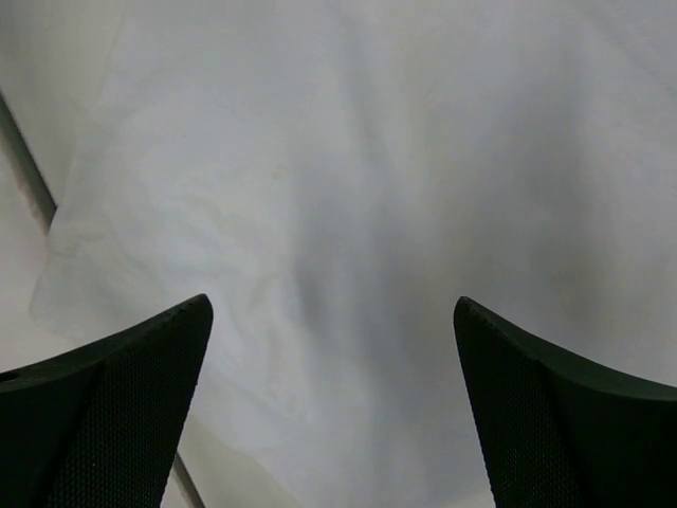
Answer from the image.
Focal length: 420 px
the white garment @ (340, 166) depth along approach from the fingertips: 8.1 cm
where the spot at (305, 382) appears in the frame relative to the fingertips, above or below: below
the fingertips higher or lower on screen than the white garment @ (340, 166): lower
